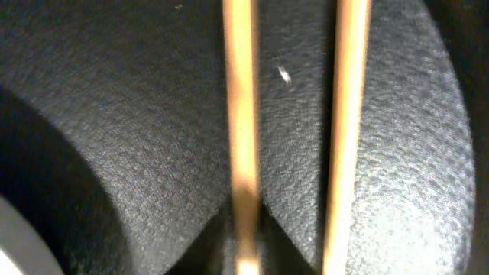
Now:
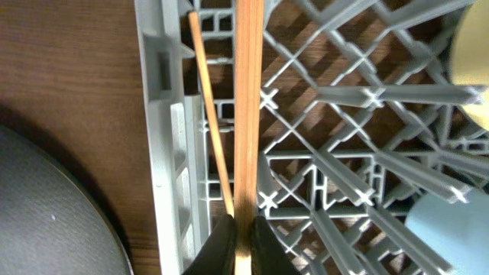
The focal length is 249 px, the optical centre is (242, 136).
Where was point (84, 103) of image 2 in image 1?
out of view
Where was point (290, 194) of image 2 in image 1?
out of view
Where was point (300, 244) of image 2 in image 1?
out of view
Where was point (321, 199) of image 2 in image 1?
out of view
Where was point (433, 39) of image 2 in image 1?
out of view
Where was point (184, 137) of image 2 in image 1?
out of view
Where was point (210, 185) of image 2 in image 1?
out of view
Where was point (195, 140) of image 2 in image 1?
out of view
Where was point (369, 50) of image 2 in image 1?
out of view
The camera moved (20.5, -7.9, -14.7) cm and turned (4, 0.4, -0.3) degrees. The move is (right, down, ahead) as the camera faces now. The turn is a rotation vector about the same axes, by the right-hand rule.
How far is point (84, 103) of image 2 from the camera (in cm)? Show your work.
Same point in image 1: out of view, so can't triangulate
Depth ≈ 21.8 cm
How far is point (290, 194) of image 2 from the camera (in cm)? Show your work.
Same point in image 1: out of view, so can't triangulate
Depth ≈ 22.3 cm
